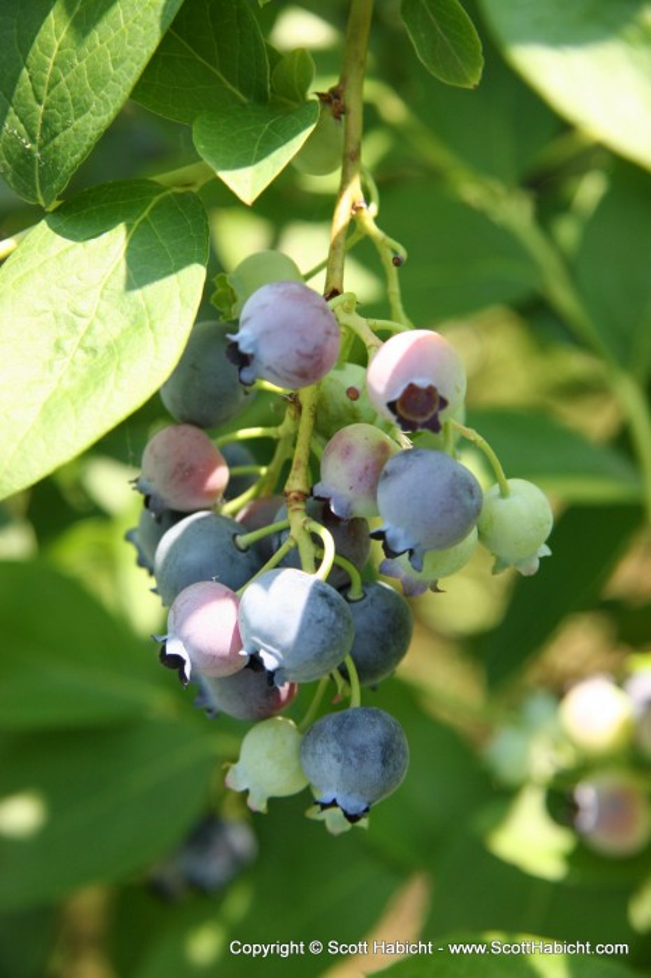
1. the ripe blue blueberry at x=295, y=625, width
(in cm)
1.5cm
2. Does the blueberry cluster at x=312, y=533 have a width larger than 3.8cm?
Yes
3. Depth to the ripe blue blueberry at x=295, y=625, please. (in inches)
8.5in
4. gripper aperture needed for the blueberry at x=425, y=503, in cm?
1.4cm
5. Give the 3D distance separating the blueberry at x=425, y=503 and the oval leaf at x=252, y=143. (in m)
0.056m
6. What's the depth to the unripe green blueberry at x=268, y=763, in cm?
23.7cm
